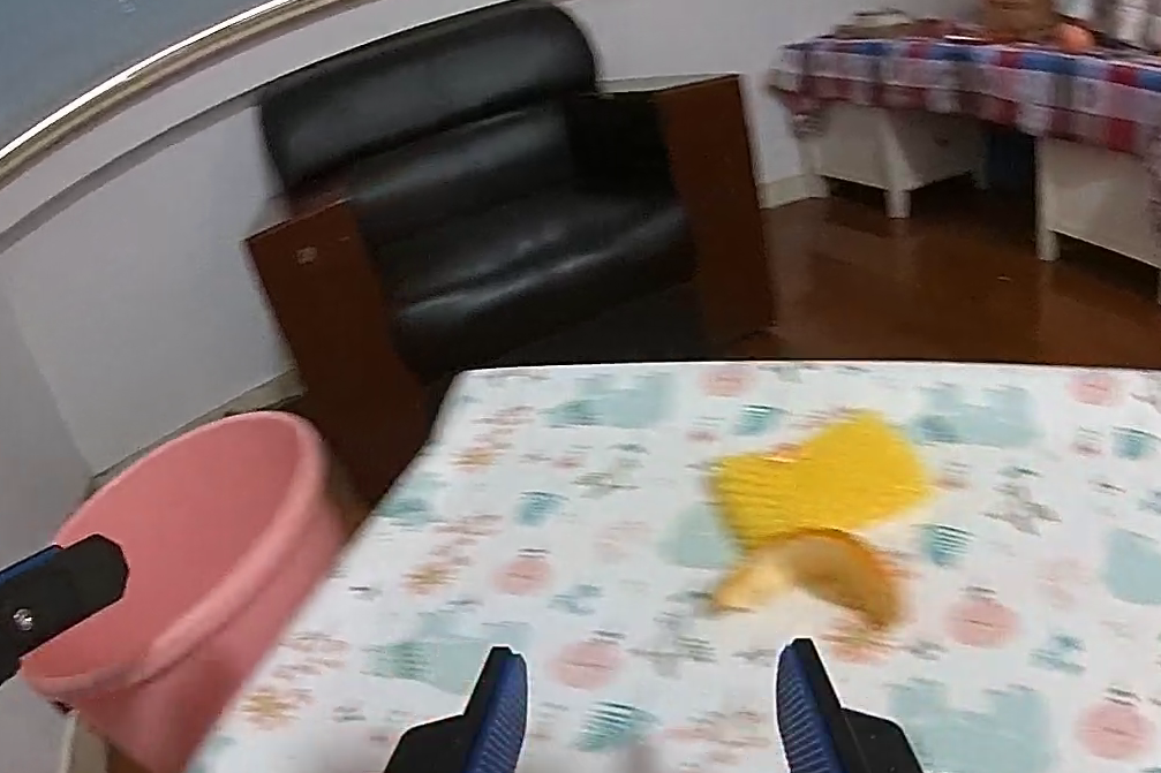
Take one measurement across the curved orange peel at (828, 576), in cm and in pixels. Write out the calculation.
Physical size ~ 5.6 cm
Edge pixels: (741, 564), (902, 588)
Apparent size = sqrt((902 - 741)**2 + (588 - 564)**2) = 163 px
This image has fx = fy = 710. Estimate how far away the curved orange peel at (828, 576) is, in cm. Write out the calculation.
Depth = focal length * physical size / apparent size = 710 * 5.6 / 163 = 24.4 cm
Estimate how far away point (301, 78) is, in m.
1.316
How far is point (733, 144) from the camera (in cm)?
118.7
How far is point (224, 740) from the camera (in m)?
0.233
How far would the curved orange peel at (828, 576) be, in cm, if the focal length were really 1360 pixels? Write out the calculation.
Depth = focal length * physical size / apparent size = 1360 * 5.6 / 163 = 46.7 cm
